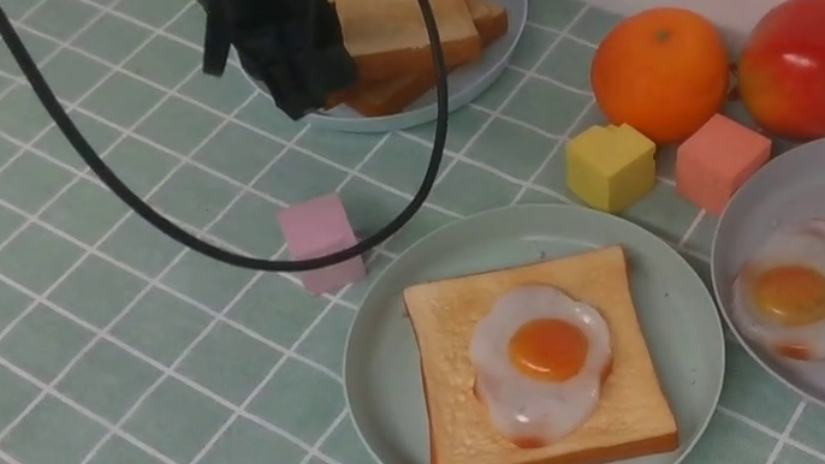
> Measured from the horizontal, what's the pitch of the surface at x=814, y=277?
7 degrees
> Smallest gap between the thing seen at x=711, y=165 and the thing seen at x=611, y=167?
1.3 centimetres
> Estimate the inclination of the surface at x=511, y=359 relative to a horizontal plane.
1 degree
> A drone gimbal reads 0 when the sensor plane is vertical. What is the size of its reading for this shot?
47 degrees
